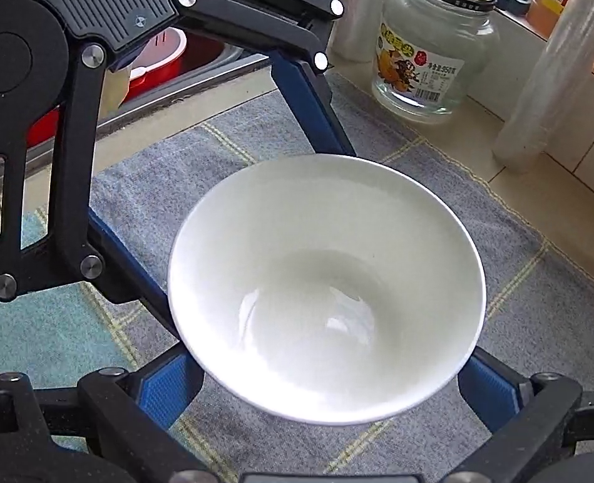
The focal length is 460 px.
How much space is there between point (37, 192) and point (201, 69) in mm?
205

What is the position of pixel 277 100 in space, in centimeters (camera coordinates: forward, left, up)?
(41.2, 1.9, 12.8)

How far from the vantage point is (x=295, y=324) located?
0.172 m

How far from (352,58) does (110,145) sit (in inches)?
10.80

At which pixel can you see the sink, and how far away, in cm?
(188,81), 40.7 cm

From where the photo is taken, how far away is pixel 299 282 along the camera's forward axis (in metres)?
0.181

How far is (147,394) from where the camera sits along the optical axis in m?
0.104

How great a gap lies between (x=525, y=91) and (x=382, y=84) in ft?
0.451

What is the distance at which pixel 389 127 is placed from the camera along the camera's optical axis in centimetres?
41.3

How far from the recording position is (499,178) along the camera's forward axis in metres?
0.396

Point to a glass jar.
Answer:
(435, 48)

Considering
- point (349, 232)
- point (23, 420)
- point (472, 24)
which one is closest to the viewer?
point (23, 420)

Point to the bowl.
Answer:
(329, 285)

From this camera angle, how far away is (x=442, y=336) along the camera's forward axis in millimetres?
141

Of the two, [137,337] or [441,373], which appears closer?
[441,373]

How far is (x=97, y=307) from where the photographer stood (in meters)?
0.266

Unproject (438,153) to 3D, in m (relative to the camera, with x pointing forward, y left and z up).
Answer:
(0.399, -0.126, 0.079)

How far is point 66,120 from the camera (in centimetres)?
12.1

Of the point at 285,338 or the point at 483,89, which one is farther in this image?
the point at 483,89

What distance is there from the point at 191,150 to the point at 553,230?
0.313 meters
